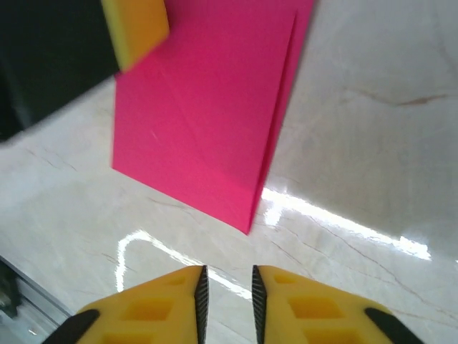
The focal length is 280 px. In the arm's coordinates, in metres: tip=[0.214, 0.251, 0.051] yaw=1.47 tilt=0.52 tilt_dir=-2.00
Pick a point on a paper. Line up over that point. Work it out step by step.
Paper: at (199, 114)
Going straight down, the gripper lands at: (274, 224)
Gap right in the picture ≈ -0.038 m
Gap up in the picture ≈ 0.048 m
Picture right, in the arm's axes = (cos(yaw), sin(yaw)) = (cos(1.47), sin(1.47)) = (0.101, 0.995)
Picture up, in the arm's axes = (-sin(yaw), cos(yaw)) = (-0.995, 0.101)
Move = gap right · picture right + gap up · picture up = -0.038 · (0.101, 0.995) + 0.048 · (-0.995, 0.101) = (-0.052, -0.033) m
Goal = tip + move = (0.214, 0.251) + (-0.052, -0.033) = (0.162, 0.218) m
Distance to move = √((-0.052)² + (-0.033)²) = 0.062 m
Already lined up (within 0.02 m)? 0.062 ≥ 0.02, so no
